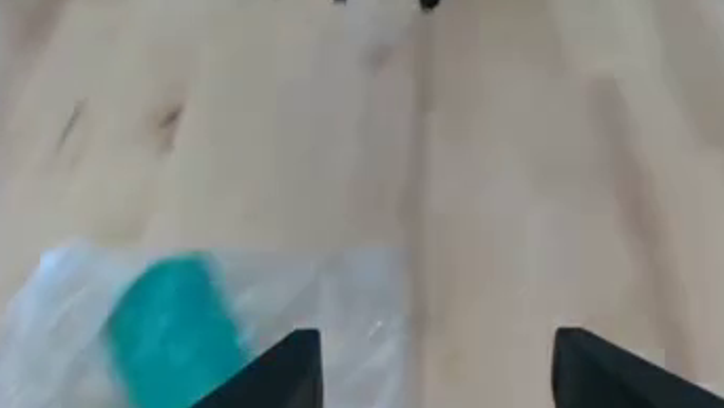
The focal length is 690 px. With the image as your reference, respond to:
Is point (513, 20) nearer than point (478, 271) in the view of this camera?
No

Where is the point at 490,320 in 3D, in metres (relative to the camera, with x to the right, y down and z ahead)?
(0.054, 0.048, 0.282)

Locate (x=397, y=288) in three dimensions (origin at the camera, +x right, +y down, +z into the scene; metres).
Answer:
(0.015, 0.036, 0.293)

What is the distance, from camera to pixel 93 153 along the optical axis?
1.135 feet

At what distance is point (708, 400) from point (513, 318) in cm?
20.8

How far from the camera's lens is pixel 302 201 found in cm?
32.6

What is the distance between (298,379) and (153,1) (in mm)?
396

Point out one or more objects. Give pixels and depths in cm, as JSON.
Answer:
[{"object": "bandage", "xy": [172, 341], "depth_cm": 23.3}]

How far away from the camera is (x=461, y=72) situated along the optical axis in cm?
38.8

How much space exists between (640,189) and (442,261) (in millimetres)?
108

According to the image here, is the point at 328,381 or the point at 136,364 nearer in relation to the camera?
the point at 136,364

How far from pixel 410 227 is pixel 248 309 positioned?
83mm

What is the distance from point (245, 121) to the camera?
363 mm

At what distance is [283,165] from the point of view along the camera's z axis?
341 mm

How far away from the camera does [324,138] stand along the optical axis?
354 mm

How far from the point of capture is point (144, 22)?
419 millimetres

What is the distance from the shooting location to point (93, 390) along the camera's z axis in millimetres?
261

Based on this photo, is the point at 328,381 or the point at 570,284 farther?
the point at 570,284
